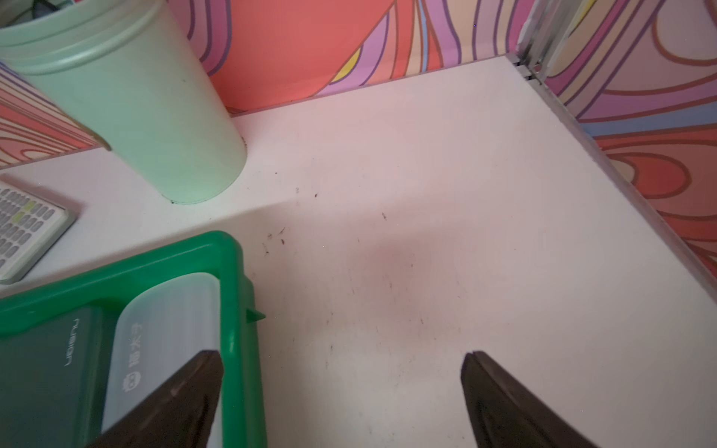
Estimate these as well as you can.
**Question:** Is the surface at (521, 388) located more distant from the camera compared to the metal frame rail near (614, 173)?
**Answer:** No.

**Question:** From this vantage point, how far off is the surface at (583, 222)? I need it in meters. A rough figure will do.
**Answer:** 0.22 m.

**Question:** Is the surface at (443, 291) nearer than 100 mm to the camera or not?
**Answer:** No.

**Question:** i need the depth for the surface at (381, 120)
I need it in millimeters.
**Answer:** 311 mm.

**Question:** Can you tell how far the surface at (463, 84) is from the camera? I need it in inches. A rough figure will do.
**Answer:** 13 in.

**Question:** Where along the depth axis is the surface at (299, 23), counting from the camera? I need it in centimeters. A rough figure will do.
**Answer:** 30 cm.

